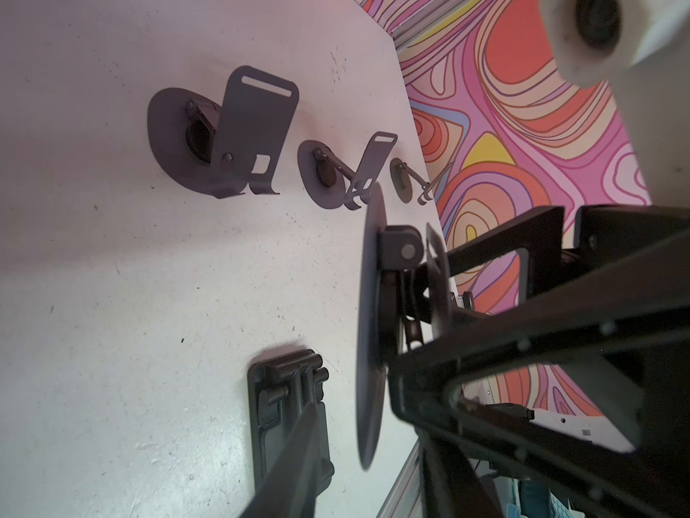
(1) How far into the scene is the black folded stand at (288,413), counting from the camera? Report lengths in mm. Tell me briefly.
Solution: Roughly 239 millimeters.
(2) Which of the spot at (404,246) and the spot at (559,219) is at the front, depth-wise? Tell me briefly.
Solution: Going with the spot at (404,246).
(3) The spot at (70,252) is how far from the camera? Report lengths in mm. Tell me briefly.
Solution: About 171 millimeters from the camera.
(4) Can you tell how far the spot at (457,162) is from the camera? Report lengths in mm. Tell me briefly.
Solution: 698 millimeters or so.
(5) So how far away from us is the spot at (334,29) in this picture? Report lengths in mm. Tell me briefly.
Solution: 462 millimeters from the camera.
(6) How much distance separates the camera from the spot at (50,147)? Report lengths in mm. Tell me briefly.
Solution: 173 millimeters or so.
